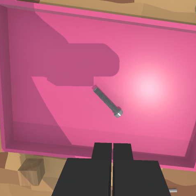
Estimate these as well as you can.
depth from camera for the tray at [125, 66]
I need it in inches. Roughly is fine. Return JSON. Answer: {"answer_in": 8}
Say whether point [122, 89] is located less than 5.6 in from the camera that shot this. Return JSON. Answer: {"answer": false}
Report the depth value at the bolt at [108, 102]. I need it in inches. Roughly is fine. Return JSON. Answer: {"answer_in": 8}
